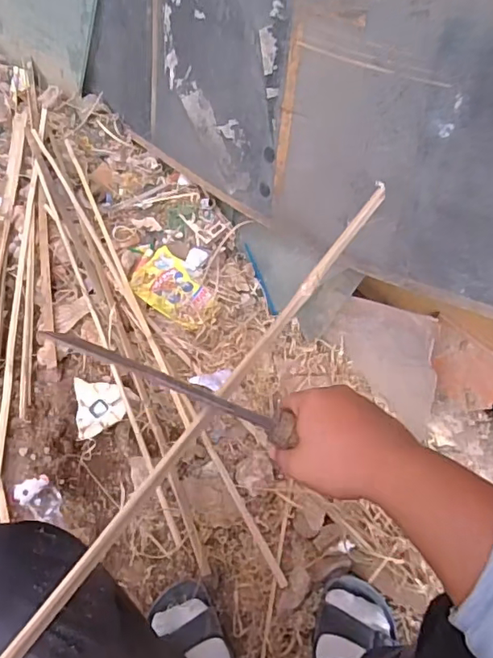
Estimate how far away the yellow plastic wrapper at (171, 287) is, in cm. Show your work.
Edge pixels: (140, 260), (209, 317)
Real size ≈ 16.9 cm
Size in the image = √((209 - 140)² + (317 - 260)²) = 89 px
Focal length ≈ 520 px
Depth = focal length × real size / size in the image = 520 × 16.9 / 89 = 98.7 cm
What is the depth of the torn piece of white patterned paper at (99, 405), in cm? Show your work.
Edge pixels: (82, 379), (82, 440)
Real size ≈ 10.4 cm
Size in the image = 440 - 379 = 61 px
Depth = focal length × real size / size in the image = 520 × 10.4 / 61 = 88.7 cm
